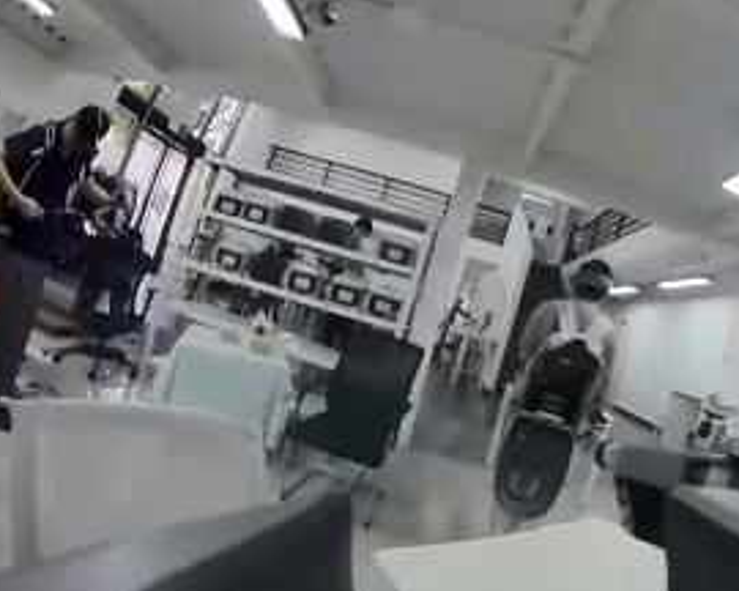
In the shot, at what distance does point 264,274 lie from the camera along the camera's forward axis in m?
3.516

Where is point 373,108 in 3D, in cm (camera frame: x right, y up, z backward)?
(-3.0, 176.5, -379.4)

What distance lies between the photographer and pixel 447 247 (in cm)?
365.7

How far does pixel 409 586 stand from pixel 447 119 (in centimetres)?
370.6

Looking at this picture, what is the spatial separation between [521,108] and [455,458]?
3.044 m

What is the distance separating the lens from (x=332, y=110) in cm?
385.9

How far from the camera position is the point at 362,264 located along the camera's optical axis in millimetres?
3313

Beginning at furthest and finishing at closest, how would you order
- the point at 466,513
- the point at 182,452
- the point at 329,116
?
the point at 329,116 > the point at 466,513 > the point at 182,452

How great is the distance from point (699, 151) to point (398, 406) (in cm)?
281.3

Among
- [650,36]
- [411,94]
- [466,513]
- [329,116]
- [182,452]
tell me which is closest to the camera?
[182,452]

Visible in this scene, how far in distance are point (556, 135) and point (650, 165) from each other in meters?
0.856

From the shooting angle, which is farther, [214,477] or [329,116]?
[329,116]

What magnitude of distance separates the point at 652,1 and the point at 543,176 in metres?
2.124

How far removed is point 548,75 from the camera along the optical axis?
2.345 metres

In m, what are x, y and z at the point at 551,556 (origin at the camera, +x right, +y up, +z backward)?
(0.356, -0.579, -0.740)

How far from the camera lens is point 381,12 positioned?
7.960 ft

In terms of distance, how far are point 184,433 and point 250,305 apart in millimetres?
3556

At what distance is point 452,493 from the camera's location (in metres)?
2.758

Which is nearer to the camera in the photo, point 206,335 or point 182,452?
point 182,452

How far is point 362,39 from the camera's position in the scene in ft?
9.278

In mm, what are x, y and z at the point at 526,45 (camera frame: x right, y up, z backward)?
(834, 1505, -2084)

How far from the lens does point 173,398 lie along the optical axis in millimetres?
2300
